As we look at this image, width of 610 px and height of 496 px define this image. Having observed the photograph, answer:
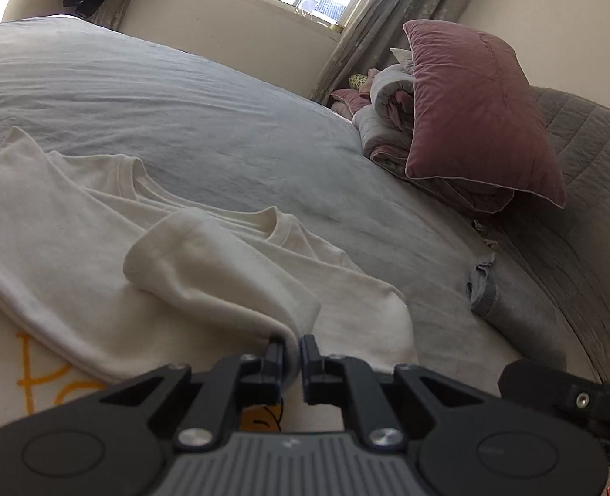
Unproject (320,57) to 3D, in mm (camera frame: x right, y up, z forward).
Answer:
(123, 1372, 2056)

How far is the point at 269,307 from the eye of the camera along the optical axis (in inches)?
5.64

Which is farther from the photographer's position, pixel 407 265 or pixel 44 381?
pixel 407 265

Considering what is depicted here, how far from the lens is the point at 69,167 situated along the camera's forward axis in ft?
0.681

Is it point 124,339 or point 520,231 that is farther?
point 520,231

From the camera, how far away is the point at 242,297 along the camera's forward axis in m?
0.142

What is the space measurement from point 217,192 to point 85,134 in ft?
0.543

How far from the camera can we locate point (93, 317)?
0.405 feet

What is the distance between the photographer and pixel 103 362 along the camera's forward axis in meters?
0.112

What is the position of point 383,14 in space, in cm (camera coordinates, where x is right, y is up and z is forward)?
(54.4, 158.5, 174.6)

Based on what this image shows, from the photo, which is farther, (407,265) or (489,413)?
(407,265)

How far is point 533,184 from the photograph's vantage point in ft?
1.964

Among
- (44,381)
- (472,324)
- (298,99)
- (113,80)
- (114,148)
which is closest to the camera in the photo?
(44,381)

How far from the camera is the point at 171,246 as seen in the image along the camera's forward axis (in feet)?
0.469

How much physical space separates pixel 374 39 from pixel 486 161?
1771mm

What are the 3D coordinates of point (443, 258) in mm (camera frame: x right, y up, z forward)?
(213, -14, 469)

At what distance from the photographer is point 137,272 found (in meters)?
0.136

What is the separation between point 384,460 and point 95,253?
166 millimetres

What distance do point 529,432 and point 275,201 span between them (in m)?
0.322

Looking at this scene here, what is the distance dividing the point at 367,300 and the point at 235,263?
0.147 m

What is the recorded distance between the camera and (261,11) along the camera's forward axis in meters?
1.854

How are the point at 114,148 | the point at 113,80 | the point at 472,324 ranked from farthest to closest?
1. the point at 113,80
2. the point at 472,324
3. the point at 114,148

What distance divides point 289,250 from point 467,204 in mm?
772
